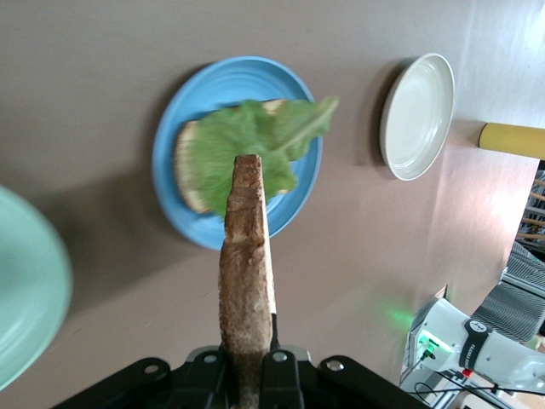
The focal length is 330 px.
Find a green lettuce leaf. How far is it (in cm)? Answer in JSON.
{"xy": [230, 132], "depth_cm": 32.1}
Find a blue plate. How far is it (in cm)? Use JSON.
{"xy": [230, 81], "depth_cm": 32.2}
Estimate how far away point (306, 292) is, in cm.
52.3
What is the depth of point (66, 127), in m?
0.254
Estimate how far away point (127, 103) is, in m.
0.276
